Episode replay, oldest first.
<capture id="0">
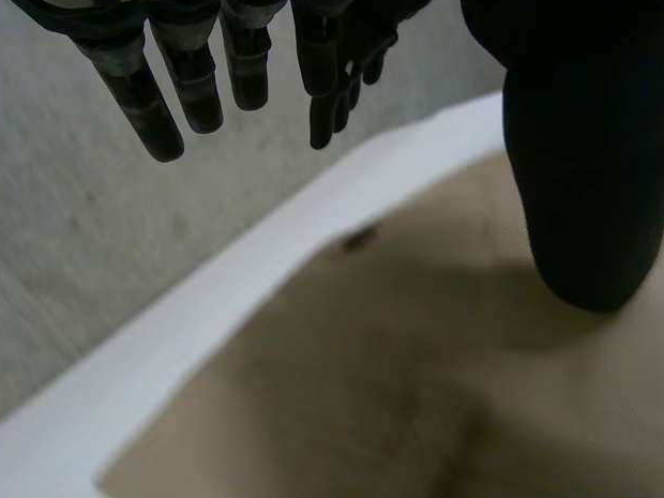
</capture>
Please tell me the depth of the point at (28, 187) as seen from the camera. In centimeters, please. ~51.5 centimeters.
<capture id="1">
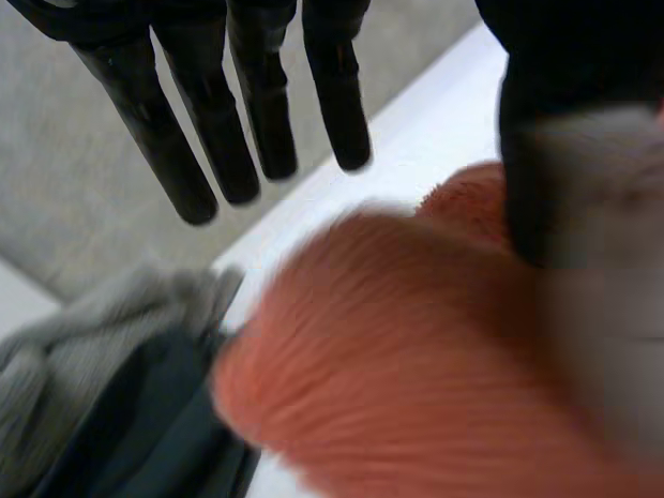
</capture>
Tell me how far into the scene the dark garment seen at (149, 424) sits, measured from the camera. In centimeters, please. ~21.5 centimeters.
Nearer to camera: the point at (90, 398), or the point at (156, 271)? The point at (90, 398).
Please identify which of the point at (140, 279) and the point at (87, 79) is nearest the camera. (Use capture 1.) The point at (140, 279).
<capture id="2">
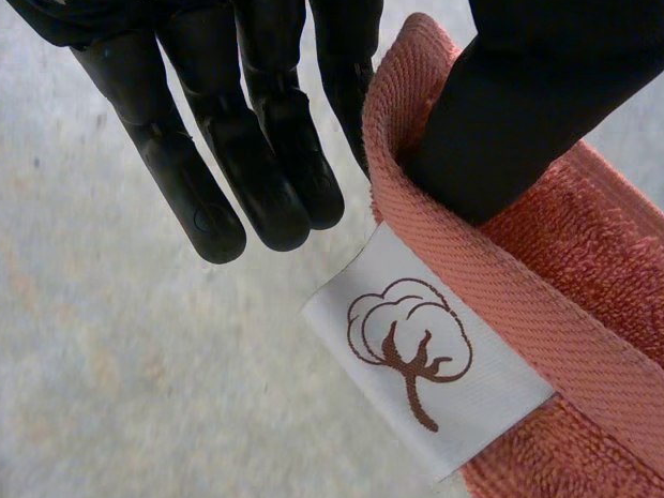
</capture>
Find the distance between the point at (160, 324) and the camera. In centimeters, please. ~55.2 centimeters.
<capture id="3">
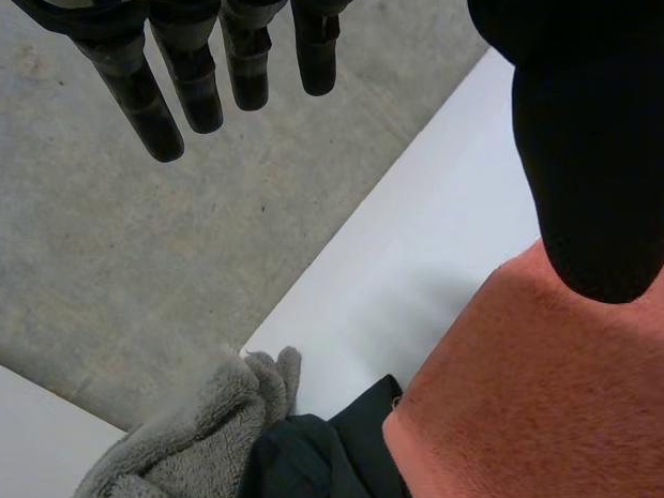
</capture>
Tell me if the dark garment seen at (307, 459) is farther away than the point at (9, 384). No.
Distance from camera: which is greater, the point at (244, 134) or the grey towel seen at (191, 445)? The point at (244, 134).
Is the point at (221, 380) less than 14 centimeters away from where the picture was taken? No.
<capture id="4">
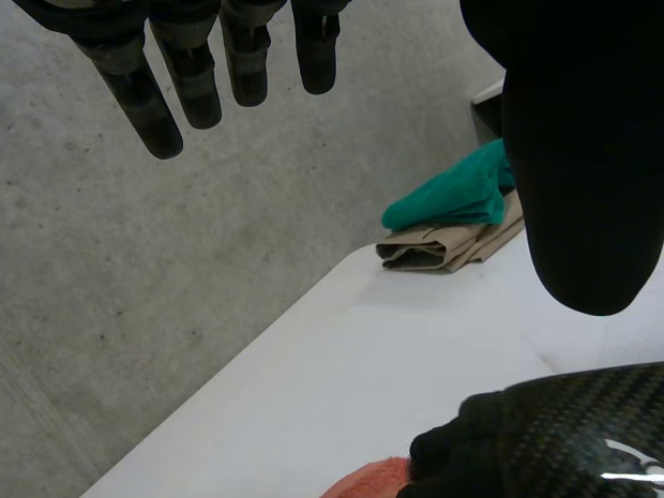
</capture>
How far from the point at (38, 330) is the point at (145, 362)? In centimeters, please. ~14.5 centimeters.
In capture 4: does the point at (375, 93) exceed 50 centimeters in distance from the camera Yes.
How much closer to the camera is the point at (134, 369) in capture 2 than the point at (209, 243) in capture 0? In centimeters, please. 12.9 centimeters.
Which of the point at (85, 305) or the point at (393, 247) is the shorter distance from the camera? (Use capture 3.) The point at (393, 247).
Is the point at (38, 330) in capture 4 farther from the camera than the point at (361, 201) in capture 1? Yes.
